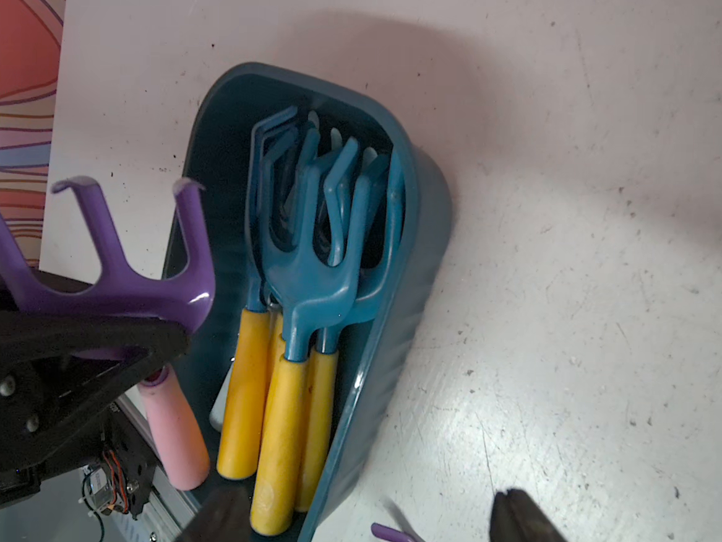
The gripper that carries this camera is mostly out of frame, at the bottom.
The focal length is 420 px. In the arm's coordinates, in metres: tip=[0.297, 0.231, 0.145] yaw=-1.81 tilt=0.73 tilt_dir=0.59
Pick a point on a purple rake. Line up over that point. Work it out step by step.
Purple rake: pixel (112, 292)
Where the gripper would land: (530, 387)
Offset right in the image ≈ -0.142 m
Offset up in the image ≈ 0.044 m
Image right, in the arm's axes = (cos(yaw), sin(yaw)) = (cos(-1.81), sin(-1.81)) = (-0.237, -0.972)
Image up, in the arm's axes = (-sin(yaw), cos(yaw)) = (0.972, -0.237)
Move = offset right × image right + offset up × image up = -0.142 × (-0.237, -0.972) + 0.044 × (0.972, -0.237) = (0.076, 0.128) m
Target = tip + move = (0.297, 0.231) + (0.076, 0.128) = (0.373, 0.359) m
Length of the move = √(0.076² + 0.128²) = 0.149 m
Lined up before moving (within 0.02 m)? 0.149 ≥ 0.02, so no
